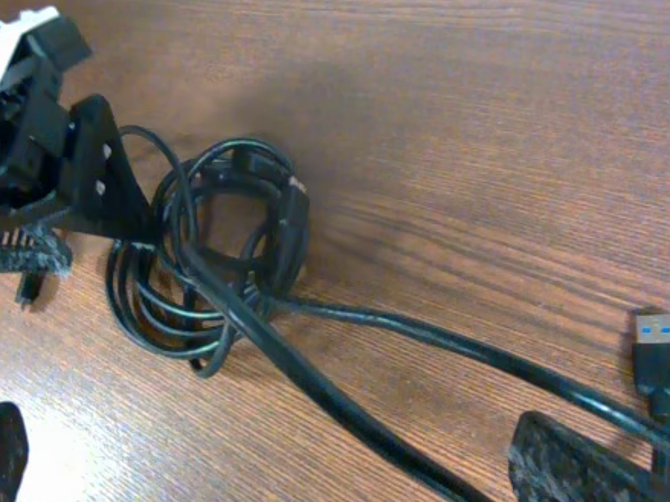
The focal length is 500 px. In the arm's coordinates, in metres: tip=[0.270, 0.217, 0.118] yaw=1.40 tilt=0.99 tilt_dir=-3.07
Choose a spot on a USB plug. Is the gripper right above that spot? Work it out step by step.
USB plug: at (658, 353)
Where the gripper would land: (380, 493)
Offset right in the image ≈ 0.110 m
Offset up in the image ≈ 0.045 m
Image right, in the arm's axes = (cos(yaw), sin(yaw)) = (cos(1.40), sin(1.40)) = (0.170, 0.985)
Image up, in the arm's axes = (-sin(yaw), cos(yaw)) = (-0.985, 0.170)
Move = offset right * image right + offset up * image up = 0.110 * (0.170, 0.985) + 0.045 * (-0.985, 0.170) = (-0.026, 0.116) m
Goal = tip + move = (0.270, 0.217) + (-0.026, 0.116) = (0.244, 0.333) m
Distance to move = sqrt((-0.026)^2 + 0.116^2) = 0.119 m
Lined up (within 0.02 m)? 0.119 >= 0.02, so no
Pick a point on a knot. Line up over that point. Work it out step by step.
Knot: at (223, 237)
Where the gripper would land: (380, 493)
Offset right in the image ≈ -0.077 m
Offset up in the image ≈ 0.137 m
Image right, in the arm's axes = (cos(yaw), sin(yaw)) = (cos(1.40), sin(1.40)) = (0.170, 0.985)
Image up, in the arm's axes = (-sin(yaw), cos(yaw)) = (-0.985, 0.170)
Move = offset right * image right + offset up * image up = -0.077 * (0.170, 0.985) + 0.137 * (-0.985, 0.170) = (-0.148, -0.053) m
Goal = tip + move = (0.270, 0.217) + (-0.148, -0.053) = (0.122, 0.164) m
Distance to move = sqrt((-0.148)^2 + (-0.053)^2) = 0.157 m
Already lined up (within 0.02 m)? 0.157 >= 0.02, so no
